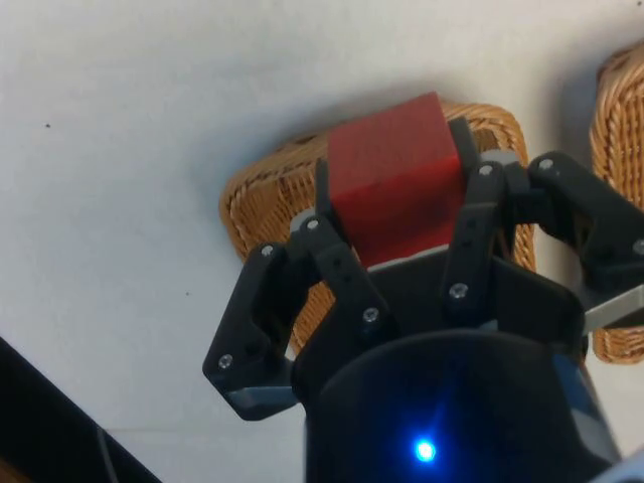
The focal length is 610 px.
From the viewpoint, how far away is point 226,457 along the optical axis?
0.74 metres

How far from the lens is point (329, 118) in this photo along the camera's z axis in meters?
0.42

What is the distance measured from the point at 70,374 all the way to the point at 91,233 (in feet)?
0.64

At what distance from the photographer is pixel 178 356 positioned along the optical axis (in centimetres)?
59.9

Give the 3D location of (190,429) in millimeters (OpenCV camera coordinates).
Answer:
(-149, 198, 690)

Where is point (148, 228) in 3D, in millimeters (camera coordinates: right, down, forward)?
(-139, -18, 484)

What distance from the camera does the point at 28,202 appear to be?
1.514 ft

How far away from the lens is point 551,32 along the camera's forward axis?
1.282ft

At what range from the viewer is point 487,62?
40.2 cm

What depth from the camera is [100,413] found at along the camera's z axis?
65.8 centimetres

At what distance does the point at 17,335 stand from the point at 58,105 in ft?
0.84

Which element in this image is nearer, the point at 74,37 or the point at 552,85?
the point at 74,37

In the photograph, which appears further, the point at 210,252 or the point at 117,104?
the point at 210,252

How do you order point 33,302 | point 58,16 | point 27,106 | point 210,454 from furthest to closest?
point 210,454, point 33,302, point 27,106, point 58,16

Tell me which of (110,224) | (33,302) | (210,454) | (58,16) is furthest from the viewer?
(210,454)

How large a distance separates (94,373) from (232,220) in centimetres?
30.4

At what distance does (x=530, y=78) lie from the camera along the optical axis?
41.2 centimetres

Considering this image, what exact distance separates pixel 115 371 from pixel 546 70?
18.57 inches

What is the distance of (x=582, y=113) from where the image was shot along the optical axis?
43.2cm

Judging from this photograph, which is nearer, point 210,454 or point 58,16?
point 58,16

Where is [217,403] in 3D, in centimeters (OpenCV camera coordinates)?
(-11.4, 16.1, 65.7)

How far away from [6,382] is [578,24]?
23.37 inches

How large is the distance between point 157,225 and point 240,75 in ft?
0.48
